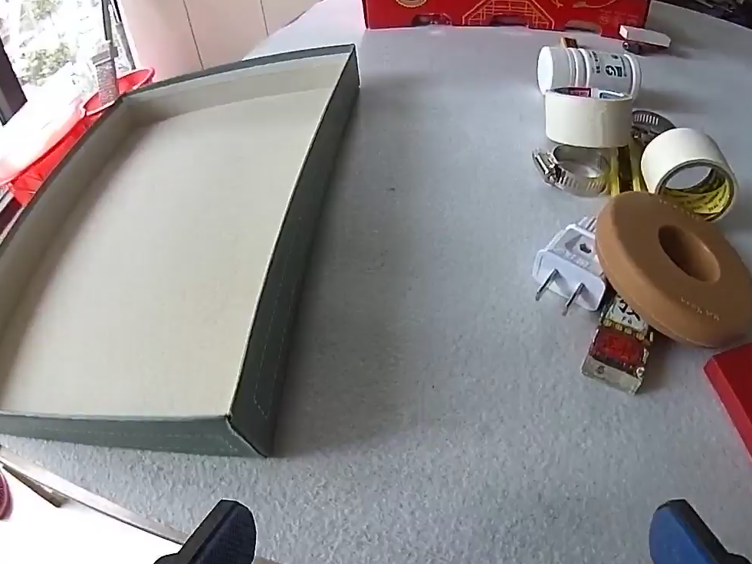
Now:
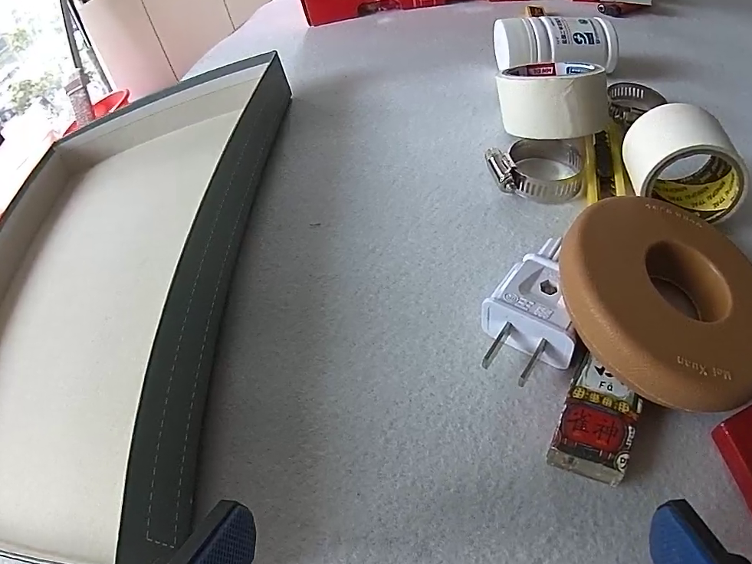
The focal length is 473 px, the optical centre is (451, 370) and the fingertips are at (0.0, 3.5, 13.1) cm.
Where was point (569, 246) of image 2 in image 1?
[603, 218]
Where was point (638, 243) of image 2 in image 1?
[653, 222]
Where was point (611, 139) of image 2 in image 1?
[631, 153]
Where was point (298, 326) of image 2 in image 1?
[380, 261]
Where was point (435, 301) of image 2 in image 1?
[493, 253]
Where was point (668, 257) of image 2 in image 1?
[674, 237]
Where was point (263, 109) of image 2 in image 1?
[346, 90]
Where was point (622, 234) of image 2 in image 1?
[641, 215]
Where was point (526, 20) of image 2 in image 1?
[567, 49]
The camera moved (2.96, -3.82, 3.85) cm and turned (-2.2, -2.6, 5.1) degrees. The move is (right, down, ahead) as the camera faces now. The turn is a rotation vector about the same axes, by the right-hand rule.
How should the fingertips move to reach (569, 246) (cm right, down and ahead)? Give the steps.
Same point in image 1: (603, 218)
Lens distortion: too large to triangulate
Estimated depth ≈ 13.6 cm
Right of the camera ≈ 3.5 cm
Down from the camera ≈ -3.8 cm
From the fingertips = (right, down, depth) - fingertips = (3.5, -3.8, 13.6) - (0.0, 3.5, 13.1) = (3.5, -7.3, 0.5) cm
If I closed now, would that point be between the fingertips? no
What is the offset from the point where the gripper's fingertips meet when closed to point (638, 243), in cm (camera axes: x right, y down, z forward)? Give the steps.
Same point in image 1: (653, 222)
Lens distortion: too large to triangulate
Estimated depth ≈ 14.0 cm
Right of the camera ≈ 6.0 cm
Down from the camera ≈ -4.1 cm
From the fingertips = (right, down, depth) - fingertips = (6.0, -4.1, 14.0) - (0.0, 3.5, 13.1) = (6.0, -7.6, 0.9) cm
If I closed now, would that point be between the fingertips? no
